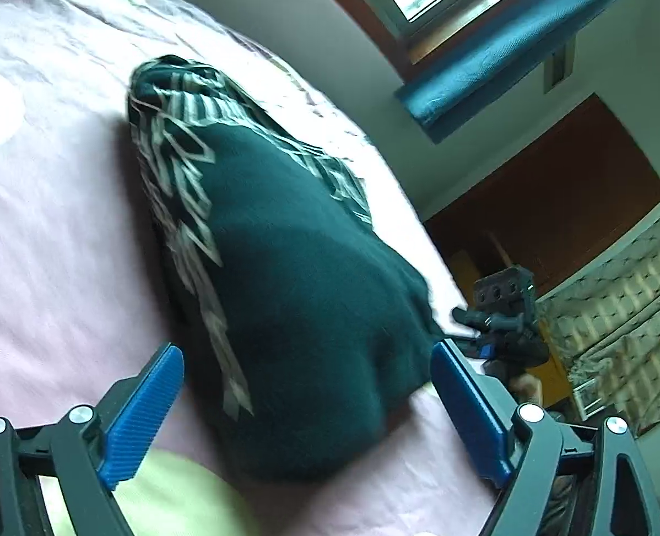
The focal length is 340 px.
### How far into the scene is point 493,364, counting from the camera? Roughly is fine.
14 in

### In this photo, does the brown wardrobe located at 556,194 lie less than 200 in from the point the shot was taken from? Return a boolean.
true

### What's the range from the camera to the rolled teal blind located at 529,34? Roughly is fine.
35 in

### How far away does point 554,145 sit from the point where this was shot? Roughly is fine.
76 in

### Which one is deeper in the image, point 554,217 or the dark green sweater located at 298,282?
point 554,217

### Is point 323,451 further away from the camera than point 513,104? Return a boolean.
false

